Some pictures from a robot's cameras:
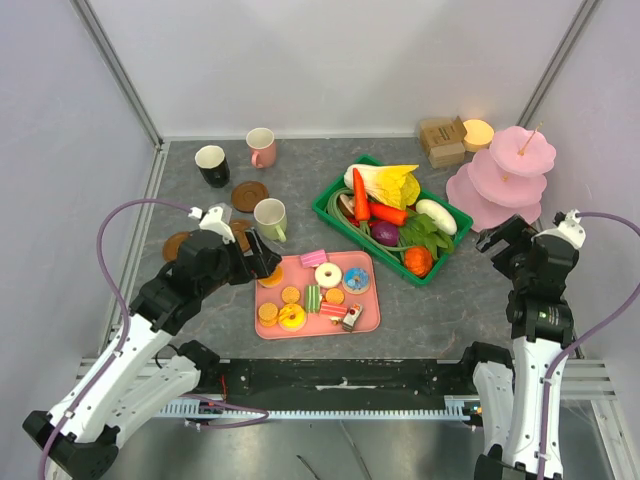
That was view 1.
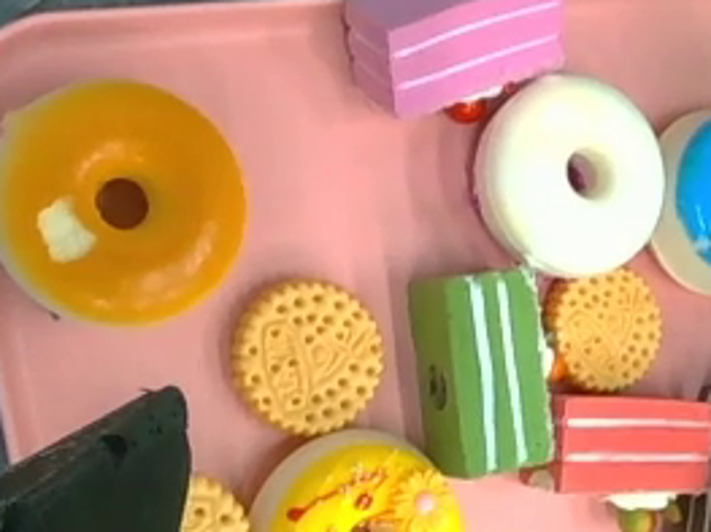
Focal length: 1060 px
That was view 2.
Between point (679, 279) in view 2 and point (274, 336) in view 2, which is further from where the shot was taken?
Point (679, 279) in view 2.
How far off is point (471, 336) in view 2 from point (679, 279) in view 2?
About 98 millimetres.
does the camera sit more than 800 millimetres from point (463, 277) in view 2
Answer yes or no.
No.
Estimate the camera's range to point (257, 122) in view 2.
About 336 millimetres.
